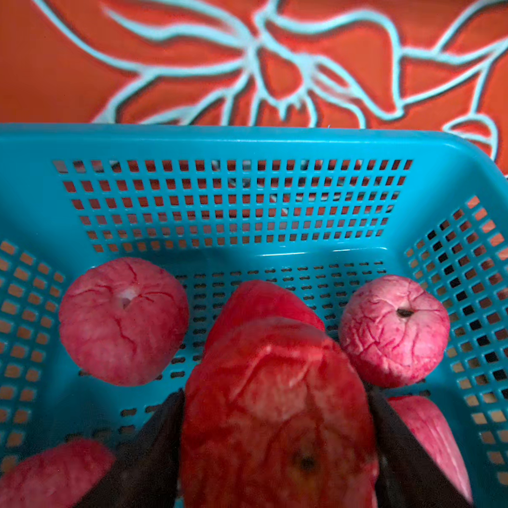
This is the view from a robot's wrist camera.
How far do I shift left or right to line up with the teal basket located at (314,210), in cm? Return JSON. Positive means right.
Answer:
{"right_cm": 3.0}
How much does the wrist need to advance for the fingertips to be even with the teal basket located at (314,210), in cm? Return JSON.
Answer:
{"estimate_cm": 16.1}
